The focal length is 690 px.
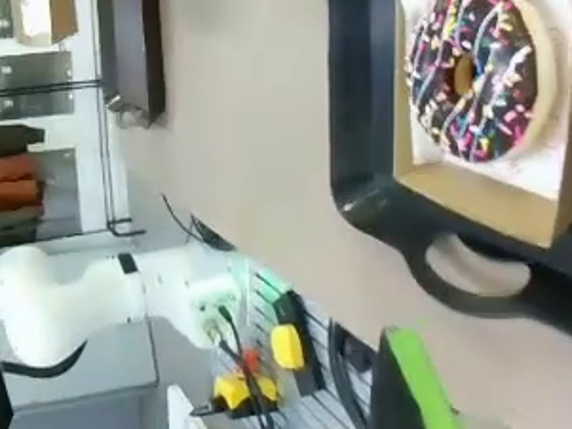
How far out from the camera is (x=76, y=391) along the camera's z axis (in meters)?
4.58

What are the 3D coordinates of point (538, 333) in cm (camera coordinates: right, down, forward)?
(14.8, 7.0, 38.1)

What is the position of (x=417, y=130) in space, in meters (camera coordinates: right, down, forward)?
(0.079, -0.049, 0.408)

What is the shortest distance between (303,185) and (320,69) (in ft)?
0.37

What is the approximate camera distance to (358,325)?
565mm

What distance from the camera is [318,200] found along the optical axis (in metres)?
0.59

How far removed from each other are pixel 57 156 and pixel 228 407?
353.3 centimetres

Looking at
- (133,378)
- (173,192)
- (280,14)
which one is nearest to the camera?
(280,14)

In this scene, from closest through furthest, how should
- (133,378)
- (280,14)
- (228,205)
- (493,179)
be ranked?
(493,179) < (280,14) < (228,205) < (133,378)

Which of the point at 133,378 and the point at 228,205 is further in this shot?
the point at 133,378

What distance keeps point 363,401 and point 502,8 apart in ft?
2.08

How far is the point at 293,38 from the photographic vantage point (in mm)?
590

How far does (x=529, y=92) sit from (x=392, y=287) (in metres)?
0.23

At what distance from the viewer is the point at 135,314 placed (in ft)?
3.62

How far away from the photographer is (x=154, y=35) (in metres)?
0.90

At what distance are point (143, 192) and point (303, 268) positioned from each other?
12.215ft

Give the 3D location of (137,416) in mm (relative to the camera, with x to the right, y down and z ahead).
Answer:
(-1033, 1477, 4766)

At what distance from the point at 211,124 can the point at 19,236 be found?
370.0cm

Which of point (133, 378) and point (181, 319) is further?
point (133, 378)

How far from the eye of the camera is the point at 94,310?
3.463 ft

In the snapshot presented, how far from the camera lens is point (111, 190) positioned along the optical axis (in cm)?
447.3

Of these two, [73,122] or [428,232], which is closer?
[428,232]

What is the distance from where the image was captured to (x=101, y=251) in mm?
4532
